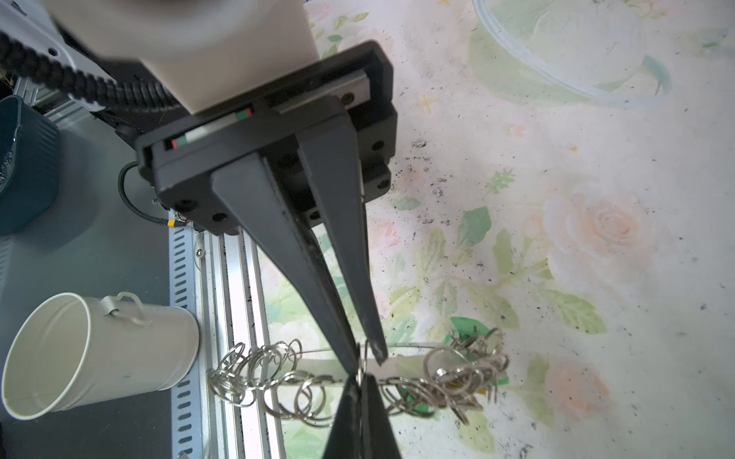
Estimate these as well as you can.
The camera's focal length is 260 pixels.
(1) If air were blown at the white tin cup from the photo's middle outward, which way would the white tin cup be pushed, right or left?
Solution: left
(2) If a strip of tape covers one side edge of the picture far enough to hide the white tin cup but not the green key at column 466, row 326, which edge is it on: right or left?
Solution: left
